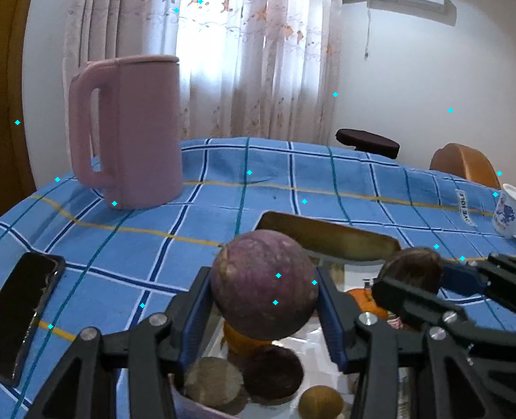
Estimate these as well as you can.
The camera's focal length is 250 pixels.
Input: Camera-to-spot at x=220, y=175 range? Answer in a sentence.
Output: Seen from the camera, the spot at x=220, y=175 lies at a depth of 418 mm.
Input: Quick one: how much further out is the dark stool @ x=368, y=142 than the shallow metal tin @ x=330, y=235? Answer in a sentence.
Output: With the shallow metal tin @ x=330, y=235 set to zero depth, the dark stool @ x=368, y=142 sits at 1635 mm.
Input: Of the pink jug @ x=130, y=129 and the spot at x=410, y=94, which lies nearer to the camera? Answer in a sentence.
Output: Looking at the pink jug @ x=130, y=129 and the spot at x=410, y=94, what sits nearer the lens is the pink jug @ x=130, y=129.
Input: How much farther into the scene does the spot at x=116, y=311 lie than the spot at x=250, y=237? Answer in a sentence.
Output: Behind the spot at x=250, y=237, at a greater camera distance, sits the spot at x=116, y=311, by 69 mm.
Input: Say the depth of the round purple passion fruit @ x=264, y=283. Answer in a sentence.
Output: In this image, the depth of the round purple passion fruit @ x=264, y=283 is roughly 86 mm.
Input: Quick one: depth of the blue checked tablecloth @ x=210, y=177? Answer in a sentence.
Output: The distance from the camera to the blue checked tablecloth @ x=210, y=177 is 416 mm.
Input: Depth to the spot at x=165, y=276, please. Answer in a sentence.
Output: The range from the camera to the spot at x=165, y=276 is 215 mm.
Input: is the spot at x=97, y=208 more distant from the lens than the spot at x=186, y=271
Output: Yes.
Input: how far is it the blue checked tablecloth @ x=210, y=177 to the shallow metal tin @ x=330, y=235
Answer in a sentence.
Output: The segment joining the blue checked tablecloth @ x=210, y=177 and the shallow metal tin @ x=330, y=235 has a length of 245 mm.
